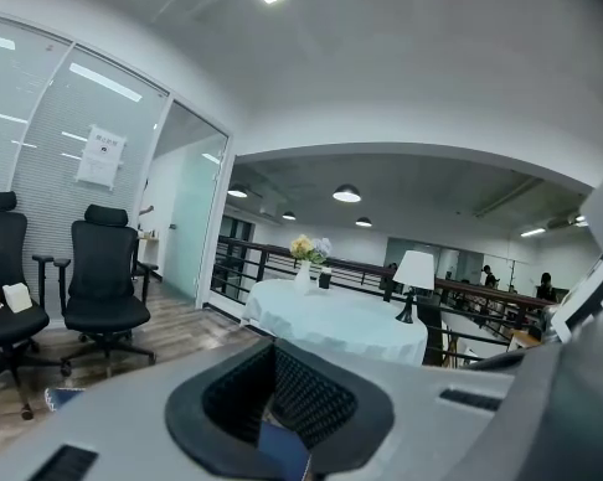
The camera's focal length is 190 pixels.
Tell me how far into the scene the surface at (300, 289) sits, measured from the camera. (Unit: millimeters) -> 1057 mm
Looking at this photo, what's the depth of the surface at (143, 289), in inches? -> 39.4 in
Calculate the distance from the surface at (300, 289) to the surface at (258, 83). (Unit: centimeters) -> 324.7 cm
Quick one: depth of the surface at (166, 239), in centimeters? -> 251.4 cm
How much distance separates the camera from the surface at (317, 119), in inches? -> 79.2 in
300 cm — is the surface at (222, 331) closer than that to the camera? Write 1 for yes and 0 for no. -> 1
